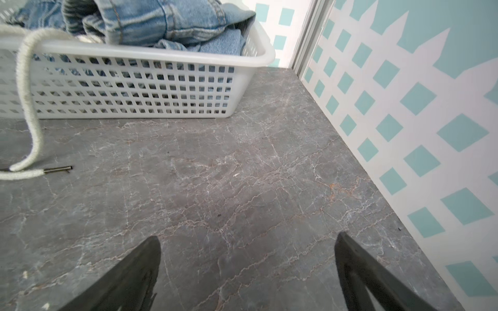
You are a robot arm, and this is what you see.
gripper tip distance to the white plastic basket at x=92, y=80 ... 8.6 inches.
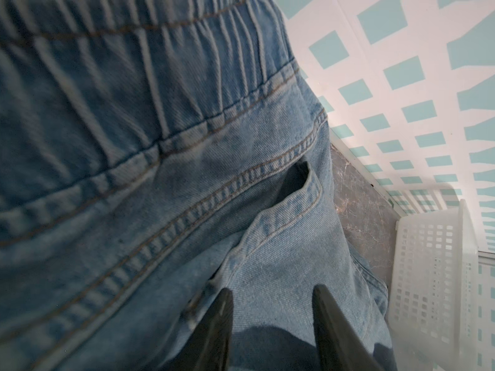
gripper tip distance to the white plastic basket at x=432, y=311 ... 15.0 inches.
